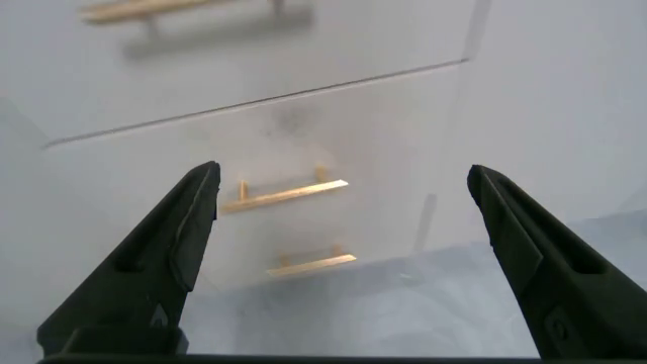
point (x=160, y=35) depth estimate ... 0.25m.
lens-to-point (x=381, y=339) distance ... 0.67m.
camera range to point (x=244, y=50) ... 0.27m.
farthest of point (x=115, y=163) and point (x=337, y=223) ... Point (x=337, y=223).
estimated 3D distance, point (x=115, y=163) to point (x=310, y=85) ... 0.21m.
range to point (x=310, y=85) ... 0.31m.
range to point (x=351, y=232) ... 0.55m.
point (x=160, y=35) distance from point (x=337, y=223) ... 0.35m.
